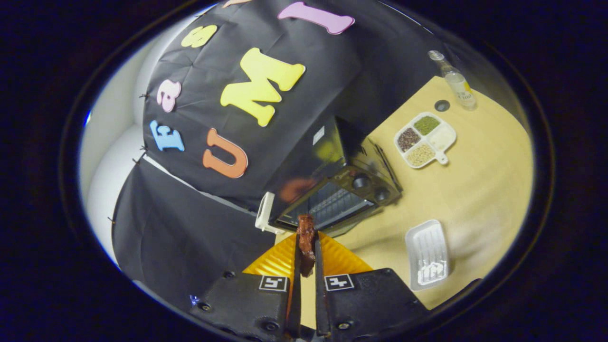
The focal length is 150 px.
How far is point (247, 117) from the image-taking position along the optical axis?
0.624m

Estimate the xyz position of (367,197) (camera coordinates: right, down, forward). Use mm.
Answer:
(125, 60, 302)

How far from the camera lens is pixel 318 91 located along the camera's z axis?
20.52 inches

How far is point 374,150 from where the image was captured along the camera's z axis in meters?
0.357

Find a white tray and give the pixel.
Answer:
(427, 254)

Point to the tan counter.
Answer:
(479, 190)

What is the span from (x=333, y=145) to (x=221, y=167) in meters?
0.798

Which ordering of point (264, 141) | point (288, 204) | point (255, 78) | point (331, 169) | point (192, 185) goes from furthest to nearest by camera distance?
point (192, 185) > point (264, 141) > point (255, 78) > point (288, 204) > point (331, 169)

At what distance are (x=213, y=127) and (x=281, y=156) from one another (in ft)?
1.385

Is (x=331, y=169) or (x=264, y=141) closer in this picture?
(x=331, y=169)

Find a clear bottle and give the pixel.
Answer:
(457, 82)

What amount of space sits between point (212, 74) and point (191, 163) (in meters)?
0.698

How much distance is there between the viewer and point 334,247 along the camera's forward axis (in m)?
0.108

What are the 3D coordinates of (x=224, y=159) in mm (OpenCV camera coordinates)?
(-489, -91, 794)

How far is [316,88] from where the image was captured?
1.672 feet

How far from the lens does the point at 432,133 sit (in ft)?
0.915

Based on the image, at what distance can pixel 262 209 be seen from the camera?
0.694 meters

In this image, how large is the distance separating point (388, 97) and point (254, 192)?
973 millimetres

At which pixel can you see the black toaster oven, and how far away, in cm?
(339, 183), 26.4 cm

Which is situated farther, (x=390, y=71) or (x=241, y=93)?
(x=241, y=93)

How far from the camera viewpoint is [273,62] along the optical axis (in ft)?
1.430
